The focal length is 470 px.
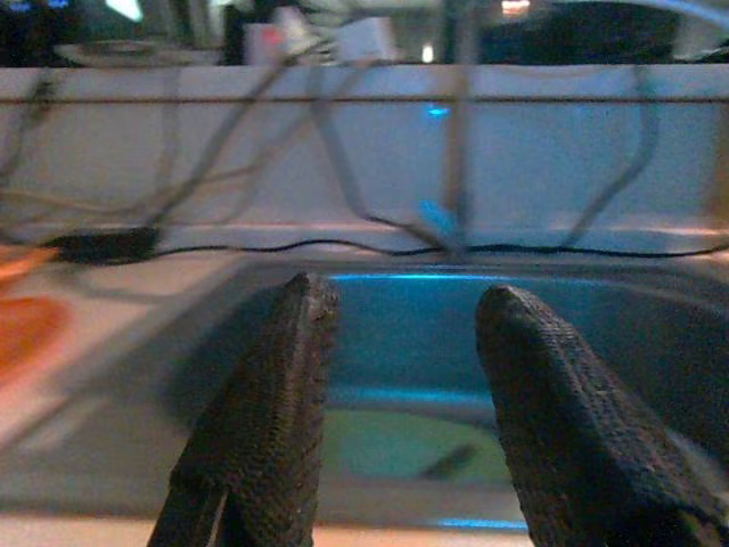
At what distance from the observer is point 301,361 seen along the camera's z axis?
0.074 meters

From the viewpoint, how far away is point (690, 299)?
45.7 cm

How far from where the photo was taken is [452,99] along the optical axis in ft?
1.793

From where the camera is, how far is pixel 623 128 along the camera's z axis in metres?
0.559

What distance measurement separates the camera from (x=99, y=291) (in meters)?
0.482

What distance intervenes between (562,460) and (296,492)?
3.7 centimetres

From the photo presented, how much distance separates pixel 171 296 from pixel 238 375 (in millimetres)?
431

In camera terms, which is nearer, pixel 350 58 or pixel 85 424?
pixel 85 424

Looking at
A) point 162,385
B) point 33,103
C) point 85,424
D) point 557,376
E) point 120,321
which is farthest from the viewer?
point 33,103

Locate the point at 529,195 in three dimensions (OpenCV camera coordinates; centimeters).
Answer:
(21.3, -10.5, 59.8)

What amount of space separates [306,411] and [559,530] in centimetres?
3.9

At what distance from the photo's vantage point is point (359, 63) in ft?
1.749

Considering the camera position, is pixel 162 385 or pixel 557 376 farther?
pixel 162 385

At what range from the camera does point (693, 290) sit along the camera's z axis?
1.571 feet

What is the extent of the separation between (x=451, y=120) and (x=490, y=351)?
514 millimetres

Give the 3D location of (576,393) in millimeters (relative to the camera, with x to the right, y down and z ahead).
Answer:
(30, 17, 65)

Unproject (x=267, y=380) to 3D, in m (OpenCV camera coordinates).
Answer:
(-0.015, 0.016, 0.069)

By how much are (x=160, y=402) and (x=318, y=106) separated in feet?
1.348

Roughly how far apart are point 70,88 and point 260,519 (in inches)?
27.09

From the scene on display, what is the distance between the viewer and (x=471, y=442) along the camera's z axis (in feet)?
1.633

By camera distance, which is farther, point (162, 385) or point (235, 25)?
point (235, 25)

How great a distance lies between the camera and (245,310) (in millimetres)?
457

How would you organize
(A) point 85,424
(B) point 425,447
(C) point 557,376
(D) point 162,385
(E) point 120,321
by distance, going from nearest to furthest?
1. (C) point 557,376
2. (A) point 85,424
3. (D) point 162,385
4. (E) point 120,321
5. (B) point 425,447
